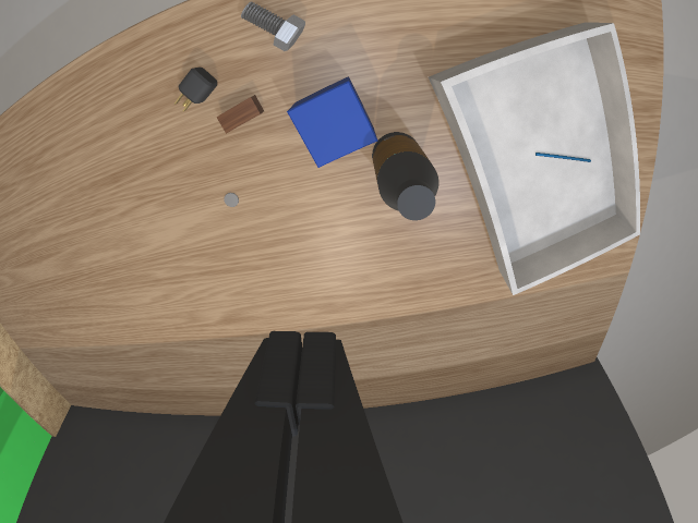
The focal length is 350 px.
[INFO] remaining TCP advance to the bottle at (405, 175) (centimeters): 20.2
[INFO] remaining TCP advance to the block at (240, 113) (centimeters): 29.0
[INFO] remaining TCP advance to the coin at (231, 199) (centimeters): 30.8
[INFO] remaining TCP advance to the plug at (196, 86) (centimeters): 27.9
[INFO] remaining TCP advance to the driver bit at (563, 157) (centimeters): 29.9
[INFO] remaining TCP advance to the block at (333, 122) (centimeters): 24.7
